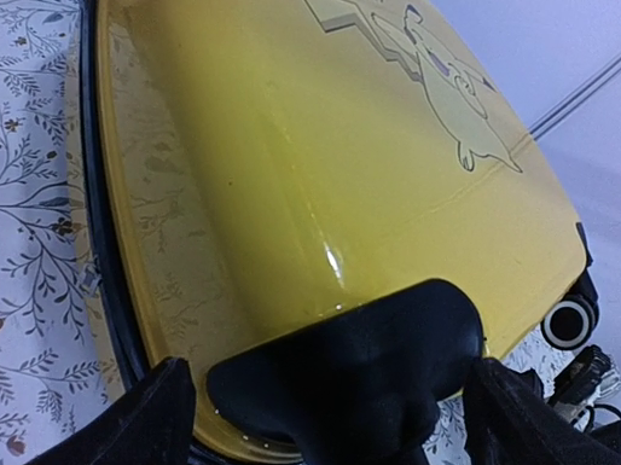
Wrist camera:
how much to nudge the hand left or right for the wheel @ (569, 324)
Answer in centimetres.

Right 22.8 centimetres.

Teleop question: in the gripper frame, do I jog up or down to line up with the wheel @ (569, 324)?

Down.

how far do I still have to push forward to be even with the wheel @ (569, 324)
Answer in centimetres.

17.3 centimetres.

